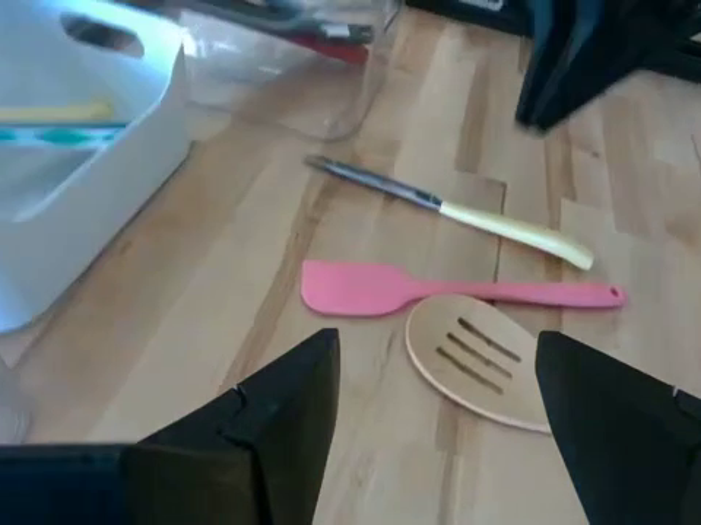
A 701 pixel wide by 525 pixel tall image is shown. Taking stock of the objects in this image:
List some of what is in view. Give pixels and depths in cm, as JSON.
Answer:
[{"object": "cream handle", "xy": [511, 231], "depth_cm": 31.4}, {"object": "pink spatula", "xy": [424, 288], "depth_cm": 28.5}, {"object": "slotted wooden spatula", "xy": [475, 358], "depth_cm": 25.6}]

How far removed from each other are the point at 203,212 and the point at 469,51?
1.135ft

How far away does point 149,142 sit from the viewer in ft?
0.96

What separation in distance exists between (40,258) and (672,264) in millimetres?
390

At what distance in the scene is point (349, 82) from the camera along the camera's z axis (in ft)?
1.41

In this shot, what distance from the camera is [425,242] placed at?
31.3 centimetres

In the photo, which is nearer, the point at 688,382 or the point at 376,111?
the point at 688,382

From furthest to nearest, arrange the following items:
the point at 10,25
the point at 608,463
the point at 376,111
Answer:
1. the point at 376,111
2. the point at 10,25
3. the point at 608,463

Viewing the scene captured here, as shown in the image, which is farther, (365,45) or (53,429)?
(365,45)

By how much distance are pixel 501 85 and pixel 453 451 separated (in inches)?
14.55

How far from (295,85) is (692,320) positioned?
1.176ft

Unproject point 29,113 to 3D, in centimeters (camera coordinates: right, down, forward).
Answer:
(-19.2, -9.0, 30.5)

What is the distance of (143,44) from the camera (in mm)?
320

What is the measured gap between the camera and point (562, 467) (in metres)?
0.22

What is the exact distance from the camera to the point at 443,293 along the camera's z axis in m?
0.28

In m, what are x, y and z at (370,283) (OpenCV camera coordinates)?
(0.013, 0.013, 0.285)

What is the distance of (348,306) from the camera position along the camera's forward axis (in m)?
0.27

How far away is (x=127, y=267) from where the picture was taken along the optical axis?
281 mm
